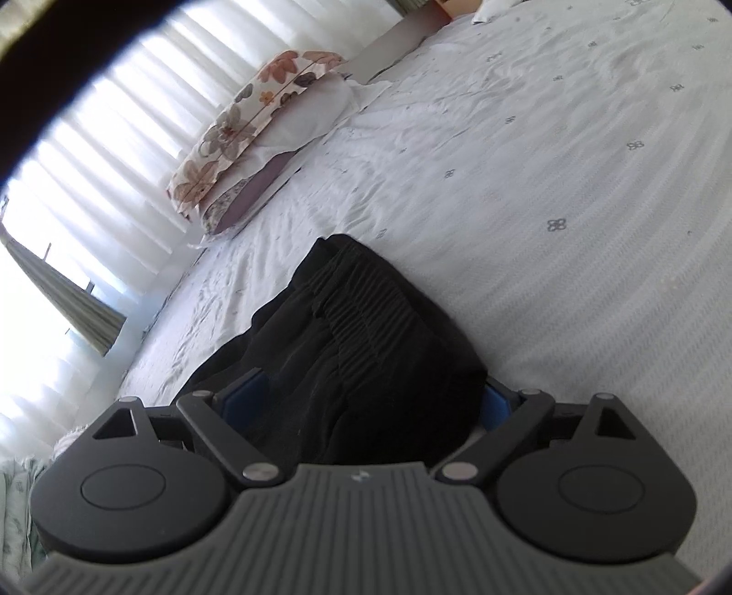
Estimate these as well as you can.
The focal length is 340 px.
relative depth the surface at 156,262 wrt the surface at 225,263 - 23in
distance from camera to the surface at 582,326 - 5in
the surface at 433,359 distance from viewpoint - 5in
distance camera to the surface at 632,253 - 5in
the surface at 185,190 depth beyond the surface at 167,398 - 18in
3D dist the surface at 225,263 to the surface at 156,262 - 34in
